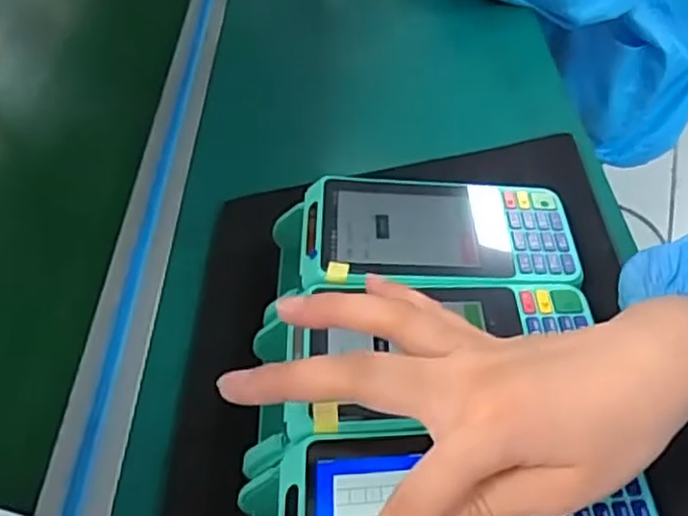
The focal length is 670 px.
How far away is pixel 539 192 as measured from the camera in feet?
1.25

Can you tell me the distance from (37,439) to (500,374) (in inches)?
46.27

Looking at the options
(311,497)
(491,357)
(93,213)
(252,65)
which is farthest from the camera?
(93,213)

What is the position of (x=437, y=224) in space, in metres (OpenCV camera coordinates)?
(0.053, -0.019, 0.369)

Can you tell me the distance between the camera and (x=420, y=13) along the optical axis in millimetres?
636

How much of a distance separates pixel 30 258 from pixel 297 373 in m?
1.03

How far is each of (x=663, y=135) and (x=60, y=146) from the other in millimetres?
905

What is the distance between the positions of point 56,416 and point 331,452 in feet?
3.67

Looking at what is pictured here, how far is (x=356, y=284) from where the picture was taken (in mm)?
338

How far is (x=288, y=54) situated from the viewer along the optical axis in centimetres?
65.6

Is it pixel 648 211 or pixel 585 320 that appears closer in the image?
pixel 585 320

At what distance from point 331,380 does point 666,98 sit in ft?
2.29

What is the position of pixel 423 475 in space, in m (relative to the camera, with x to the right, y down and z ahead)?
(0.028, 0.073, 0.231)

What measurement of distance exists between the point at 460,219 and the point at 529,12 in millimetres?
308

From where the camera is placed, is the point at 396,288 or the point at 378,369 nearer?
the point at 378,369

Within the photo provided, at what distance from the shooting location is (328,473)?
27.7cm

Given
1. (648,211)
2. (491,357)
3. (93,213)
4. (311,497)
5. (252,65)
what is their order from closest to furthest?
(491,357) → (311,497) → (252,65) → (93,213) → (648,211)

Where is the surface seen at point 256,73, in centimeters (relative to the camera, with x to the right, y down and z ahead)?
(-8.1, -17.8, 65.6)

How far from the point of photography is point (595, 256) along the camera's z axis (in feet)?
1.21

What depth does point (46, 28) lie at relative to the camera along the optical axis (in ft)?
4.87

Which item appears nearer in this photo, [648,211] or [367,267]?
[367,267]

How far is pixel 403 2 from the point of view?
651mm

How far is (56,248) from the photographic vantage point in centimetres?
118.9
